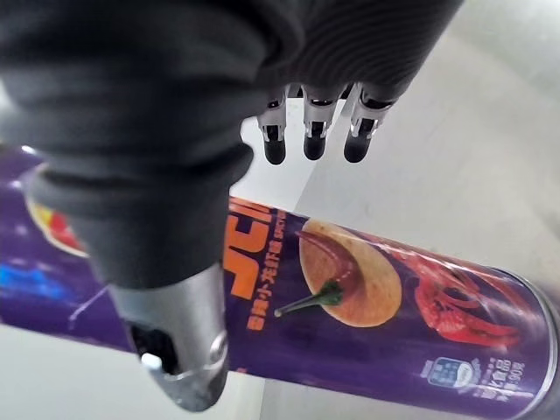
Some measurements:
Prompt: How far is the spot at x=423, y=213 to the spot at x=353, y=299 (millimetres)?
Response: about 202 millimetres

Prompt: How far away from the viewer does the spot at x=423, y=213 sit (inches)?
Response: about 10.1 inches

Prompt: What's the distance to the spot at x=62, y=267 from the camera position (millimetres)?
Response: about 80 millimetres

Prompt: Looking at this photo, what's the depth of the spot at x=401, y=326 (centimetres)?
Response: about 9.4 centimetres

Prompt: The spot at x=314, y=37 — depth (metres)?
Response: about 0.060 metres

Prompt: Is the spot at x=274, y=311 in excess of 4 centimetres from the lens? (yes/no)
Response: yes

